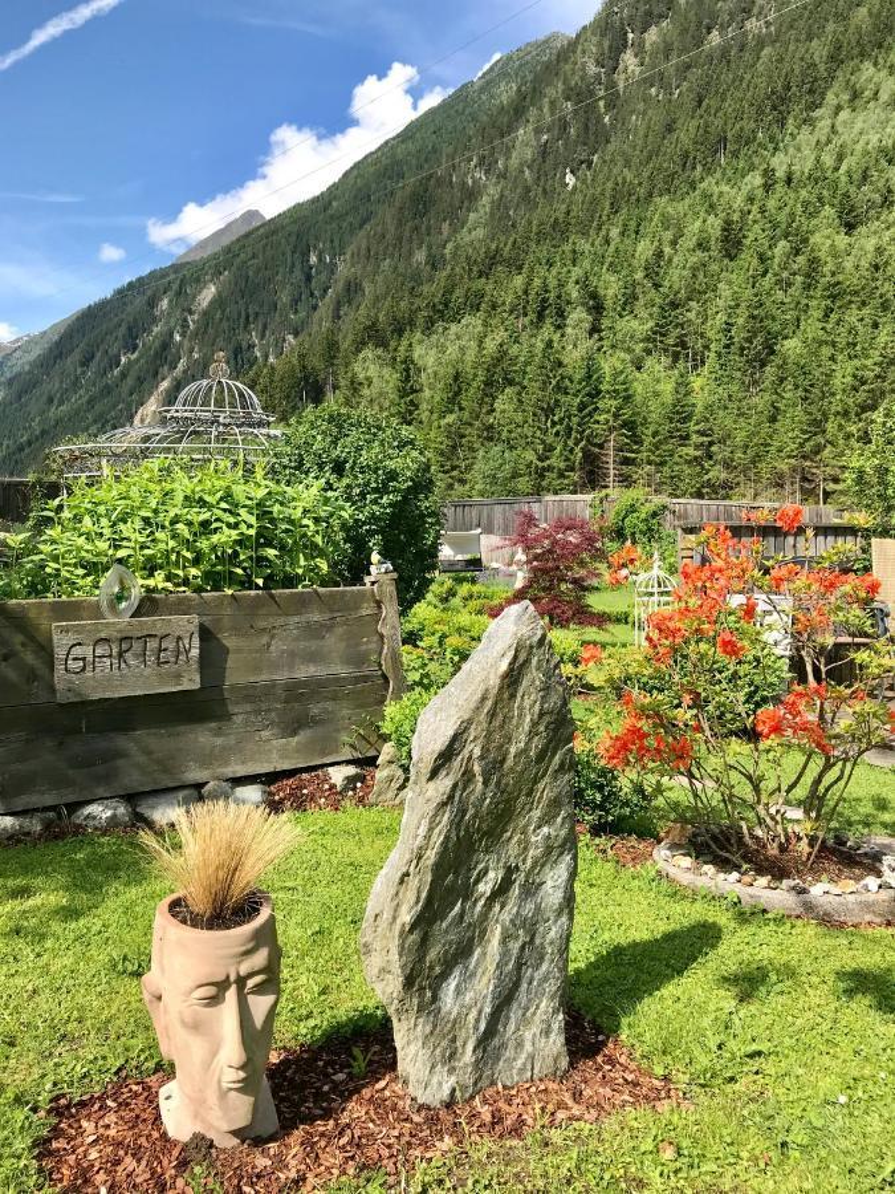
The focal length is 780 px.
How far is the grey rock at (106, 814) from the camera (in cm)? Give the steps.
Opposite edges: (70, 820), (133, 811)
Real size ~ 34.8 cm
Apparent size = sqrt((133 - 70)**2 + (820 - 811)**2) = 64 px
Depth = focal length * real size / apparent size = 780 * 34.8 / 64 = 424.1 cm
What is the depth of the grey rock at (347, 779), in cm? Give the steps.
Opposite edges: (326, 772), (364, 772)
Real size ~ 24.5 cm
Apparent size = 364 - 326 = 38 px
Depth = focal length * real size / apparent size = 780 * 24.5 / 38 = 502.9 cm
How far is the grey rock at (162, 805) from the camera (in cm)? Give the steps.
Opposite edges: (134, 810), (199, 799)
Real size ~ 37.1 cm
Apparent size = sqrt((199 - 134)**2 + (810 - 799)**2) = 66 px
Depth = focal length * real size / apparent size = 780 * 37.1 / 66 = 438.5 cm
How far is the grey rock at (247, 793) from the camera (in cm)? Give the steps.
Opposite edges: (230, 795), (268, 795)
Real size ~ 22.8 cm
Apparent size = 268 - 230 = 38 px
Depth = focal length * real size / apparent size = 780 * 22.8 / 38 = 468.0 cm
